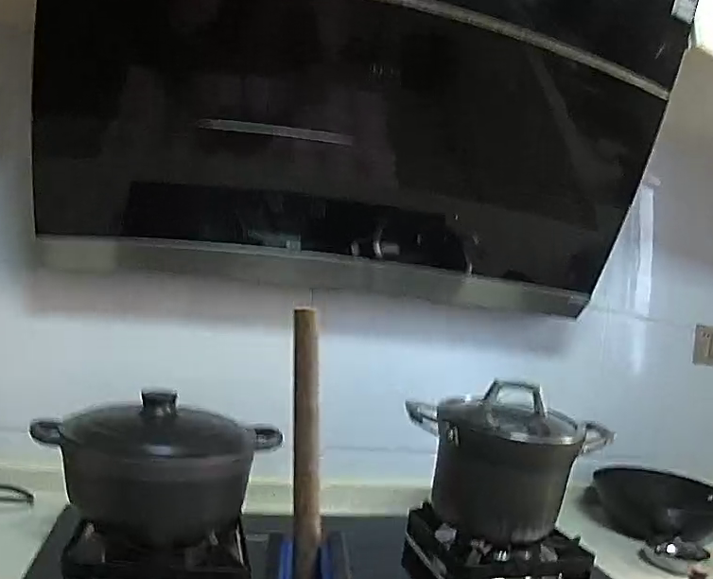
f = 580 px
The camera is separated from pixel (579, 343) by 1.105 m.
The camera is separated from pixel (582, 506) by 1.061 m.
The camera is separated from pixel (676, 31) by 0.743 m.
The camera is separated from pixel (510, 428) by 0.693 m.
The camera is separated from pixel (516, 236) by 0.896 m.
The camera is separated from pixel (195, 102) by 0.709 m.
